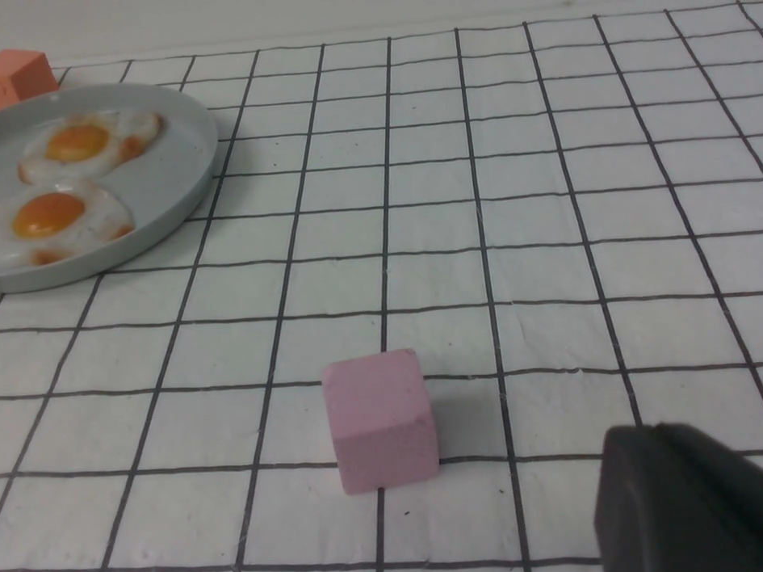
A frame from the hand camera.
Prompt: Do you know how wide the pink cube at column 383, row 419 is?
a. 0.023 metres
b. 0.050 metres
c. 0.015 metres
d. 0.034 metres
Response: d

